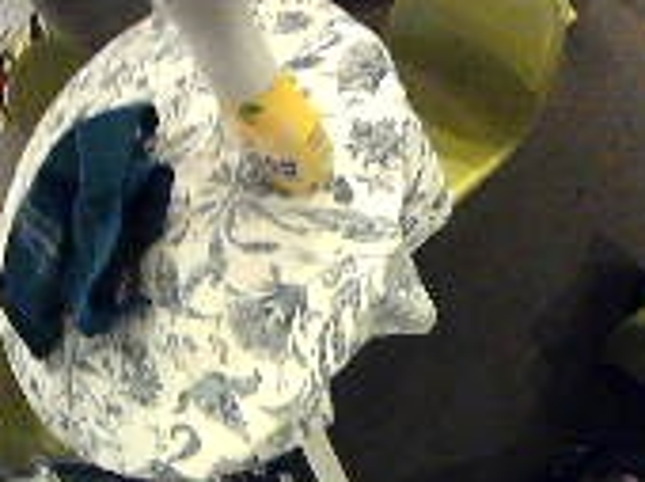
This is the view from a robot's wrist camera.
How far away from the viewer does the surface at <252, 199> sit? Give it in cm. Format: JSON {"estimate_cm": 33.0}
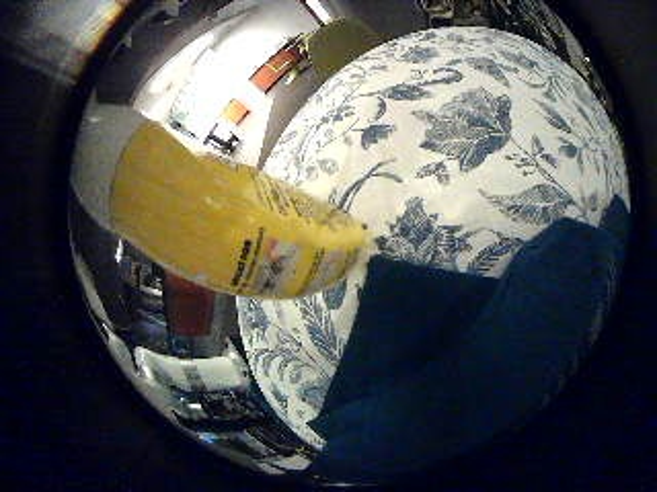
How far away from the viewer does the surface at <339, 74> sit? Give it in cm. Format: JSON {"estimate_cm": 25.3}
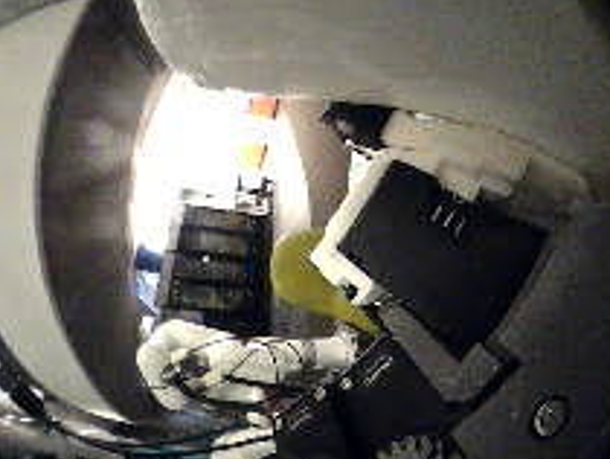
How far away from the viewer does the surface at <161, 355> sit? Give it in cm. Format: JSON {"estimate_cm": 40.8}
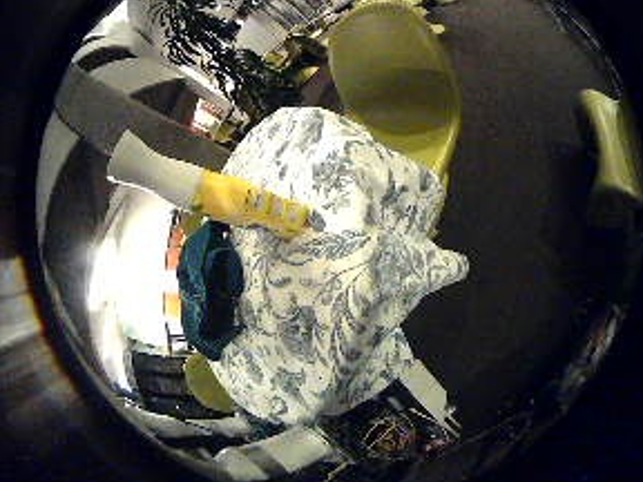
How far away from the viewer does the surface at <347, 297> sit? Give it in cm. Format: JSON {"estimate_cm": 18.2}
